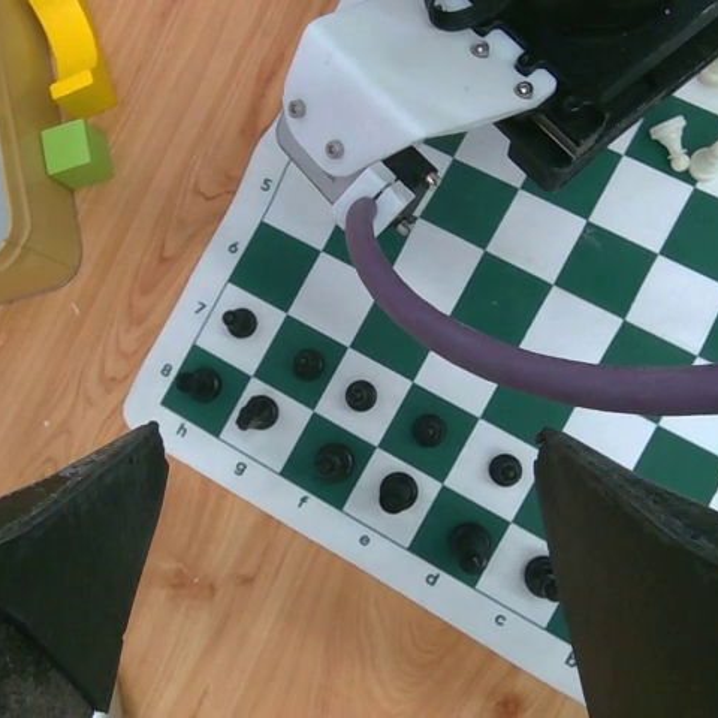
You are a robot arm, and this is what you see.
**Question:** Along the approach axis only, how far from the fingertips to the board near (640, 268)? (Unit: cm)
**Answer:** ~15.2 centimeters

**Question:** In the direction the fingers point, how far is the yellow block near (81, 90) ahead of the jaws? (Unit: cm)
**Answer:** ~24.6 centimeters

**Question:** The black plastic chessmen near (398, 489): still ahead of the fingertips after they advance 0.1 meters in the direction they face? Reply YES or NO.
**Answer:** NO

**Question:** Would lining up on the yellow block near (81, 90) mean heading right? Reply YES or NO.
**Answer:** NO

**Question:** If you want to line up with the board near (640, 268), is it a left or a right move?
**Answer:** right

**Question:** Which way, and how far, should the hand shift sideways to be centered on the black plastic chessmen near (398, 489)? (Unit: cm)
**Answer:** right by 2.2 centimeters

